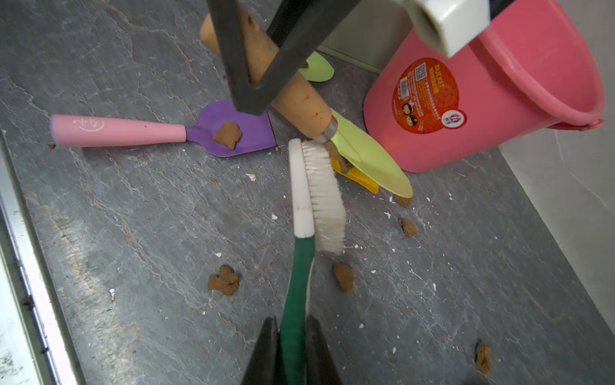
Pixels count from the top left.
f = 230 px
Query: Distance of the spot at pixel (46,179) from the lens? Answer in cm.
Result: 19 centimeters
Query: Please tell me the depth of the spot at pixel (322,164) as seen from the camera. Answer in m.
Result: 0.14 meters
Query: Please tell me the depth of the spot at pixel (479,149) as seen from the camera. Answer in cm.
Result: 30 centimeters
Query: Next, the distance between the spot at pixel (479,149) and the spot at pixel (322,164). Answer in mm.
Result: 265 millimeters
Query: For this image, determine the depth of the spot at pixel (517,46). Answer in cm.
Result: 33 centimeters
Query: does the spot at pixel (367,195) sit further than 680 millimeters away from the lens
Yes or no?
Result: no
